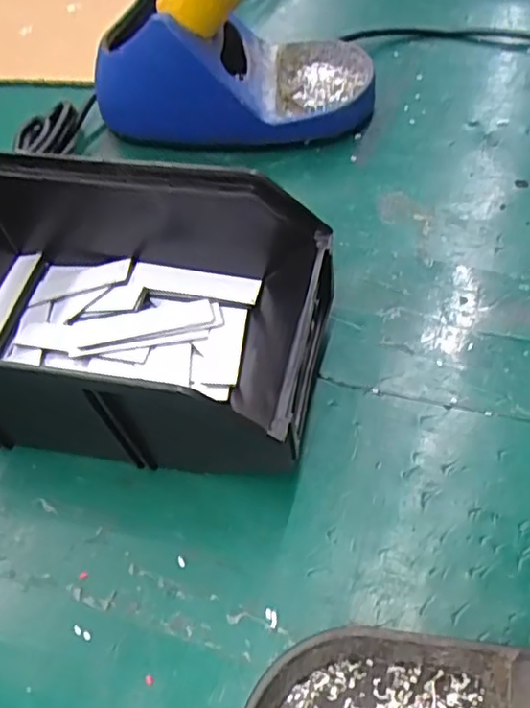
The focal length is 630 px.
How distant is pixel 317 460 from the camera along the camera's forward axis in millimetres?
263

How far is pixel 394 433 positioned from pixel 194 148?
0.22 meters

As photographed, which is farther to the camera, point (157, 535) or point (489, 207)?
point (489, 207)

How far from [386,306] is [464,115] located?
5.83 inches

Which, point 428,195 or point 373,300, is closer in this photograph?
point 373,300

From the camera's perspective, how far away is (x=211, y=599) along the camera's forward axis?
0.773ft

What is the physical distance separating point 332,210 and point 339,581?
20.6 centimetres

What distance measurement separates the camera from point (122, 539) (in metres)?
0.25

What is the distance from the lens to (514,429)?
0.850 feet

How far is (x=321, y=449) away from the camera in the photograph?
26.6 centimetres

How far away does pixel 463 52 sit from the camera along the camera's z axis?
16.22 inches

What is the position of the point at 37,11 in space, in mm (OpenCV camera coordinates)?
(-156, -235, 473)

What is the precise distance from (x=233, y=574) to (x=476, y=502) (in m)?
0.10

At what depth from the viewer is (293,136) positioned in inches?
14.55

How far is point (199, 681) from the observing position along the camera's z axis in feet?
0.72

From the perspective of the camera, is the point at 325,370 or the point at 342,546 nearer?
the point at 342,546

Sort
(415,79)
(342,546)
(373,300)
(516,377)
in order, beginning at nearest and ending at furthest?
(342,546) → (516,377) → (373,300) → (415,79)

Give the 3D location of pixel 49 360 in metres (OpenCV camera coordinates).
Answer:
(-0.094, 0.003, 0.285)

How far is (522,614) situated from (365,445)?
89 millimetres

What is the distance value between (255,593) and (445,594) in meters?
0.07

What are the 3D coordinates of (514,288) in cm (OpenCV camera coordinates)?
(12.0, -3.2, 30.2)

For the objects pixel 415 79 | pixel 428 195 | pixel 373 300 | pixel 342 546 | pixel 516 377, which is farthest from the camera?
pixel 415 79

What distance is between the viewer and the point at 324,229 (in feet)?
0.88
